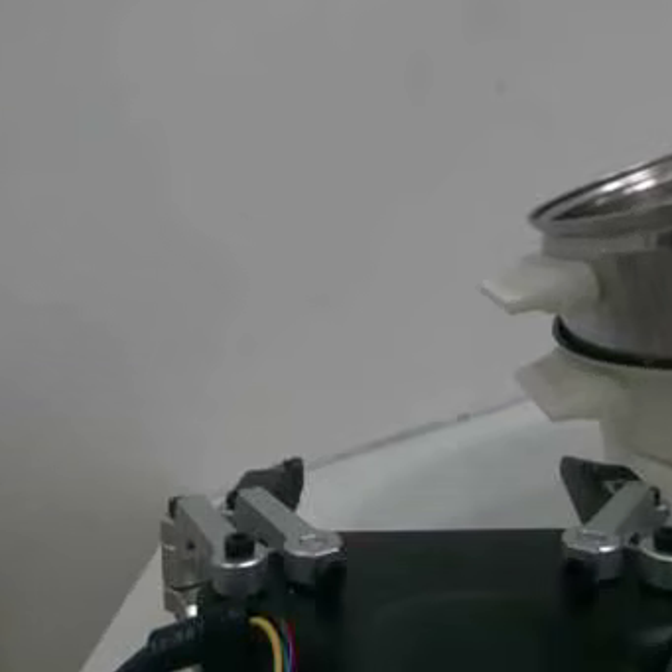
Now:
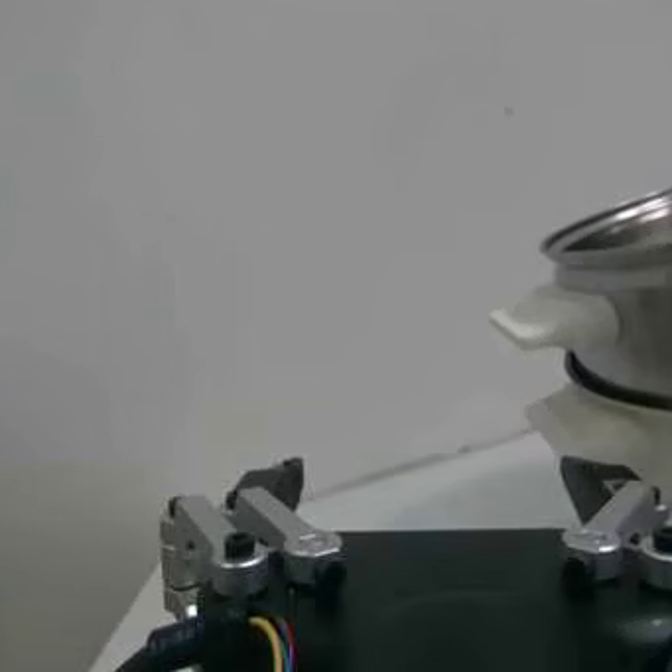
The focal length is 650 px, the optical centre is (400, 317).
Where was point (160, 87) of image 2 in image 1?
[154, 65]
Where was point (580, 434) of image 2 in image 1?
[565, 392]
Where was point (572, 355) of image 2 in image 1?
[559, 320]
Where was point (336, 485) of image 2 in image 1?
[338, 454]
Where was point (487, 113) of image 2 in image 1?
[479, 86]
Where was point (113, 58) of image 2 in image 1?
[107, 36]
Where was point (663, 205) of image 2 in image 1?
[647, 177]
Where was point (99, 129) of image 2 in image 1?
[95, 108]
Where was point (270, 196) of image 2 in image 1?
[266, 172]
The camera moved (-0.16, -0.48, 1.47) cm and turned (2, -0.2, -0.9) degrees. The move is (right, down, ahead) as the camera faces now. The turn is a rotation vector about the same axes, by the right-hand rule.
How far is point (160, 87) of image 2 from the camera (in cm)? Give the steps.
Match in image 1: (154, 65)
Lens distortion: small
Corrected for the turn = (154, 65) rotated by (-2, 0.2, 0.9) degrees = (163, 87)
Disparity in x = 163 - 160 = 3 px, too small to triangulate
Depth by eye ~ 62.1 cm
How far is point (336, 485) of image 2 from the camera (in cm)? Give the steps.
Match in image 1: (338, 454)
Lens distortion: small
Corrected for the turn = (338, 454) rotated by (-2, 0.2, 0.9) degrees = (337, 477)
Disparity in y = 477 - 485 = -8 px, too small to triangulate
Depth by eye ~ 69.9 cm
